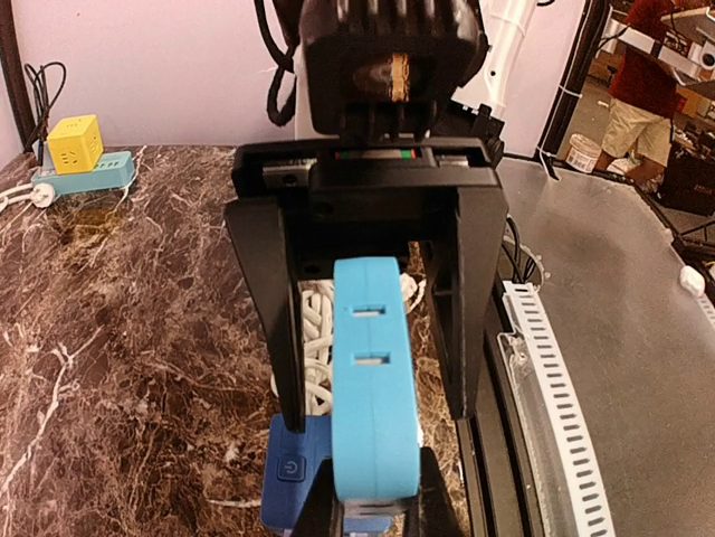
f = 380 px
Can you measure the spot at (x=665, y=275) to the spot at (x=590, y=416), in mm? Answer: ~340 millimetres.
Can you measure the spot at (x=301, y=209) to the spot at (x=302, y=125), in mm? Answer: ~47 millimetres.
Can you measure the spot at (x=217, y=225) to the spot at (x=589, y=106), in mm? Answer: ~4766 millimetres.
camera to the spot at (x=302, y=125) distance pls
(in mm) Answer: ~170 millimetres.
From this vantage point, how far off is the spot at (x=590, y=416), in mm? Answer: ~284 millimetres.
